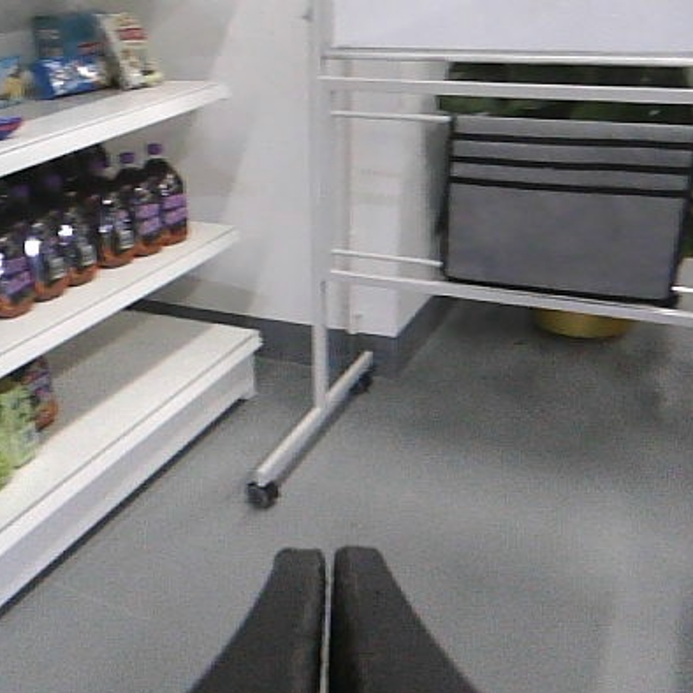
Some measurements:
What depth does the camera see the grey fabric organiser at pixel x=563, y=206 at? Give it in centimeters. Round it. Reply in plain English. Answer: The grey fabric organiser at pixel x=563, y=206 appears at a camera distance of 148 centimeters.
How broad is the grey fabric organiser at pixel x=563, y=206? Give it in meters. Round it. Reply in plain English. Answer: The true width of the grey fabric organiser at pixel x=563, y=206 is 0.39 meters.
